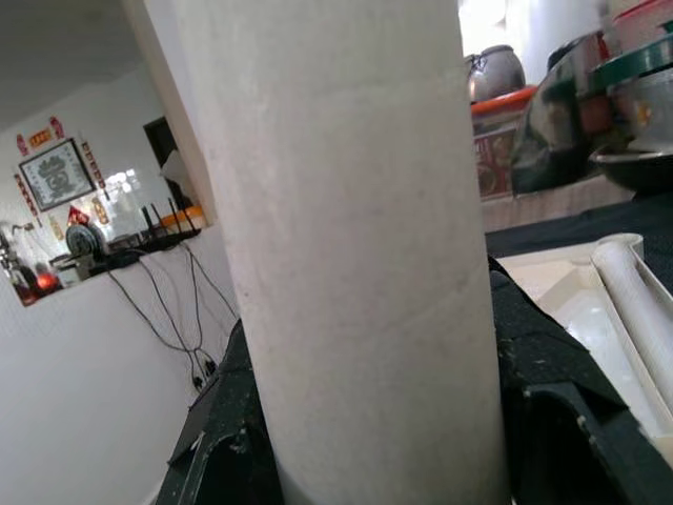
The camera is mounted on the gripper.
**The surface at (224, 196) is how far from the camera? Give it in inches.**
About 2.3 in from the camera.

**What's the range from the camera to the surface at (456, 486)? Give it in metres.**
I'd estimate 0.057 m.

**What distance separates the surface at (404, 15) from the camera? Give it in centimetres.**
Its depth is about 5.5 cm.

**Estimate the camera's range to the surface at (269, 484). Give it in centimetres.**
Depth: 5.9 cm.

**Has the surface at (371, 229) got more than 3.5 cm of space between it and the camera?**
Yes.

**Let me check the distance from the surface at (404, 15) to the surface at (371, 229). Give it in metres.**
approx 0.028 m

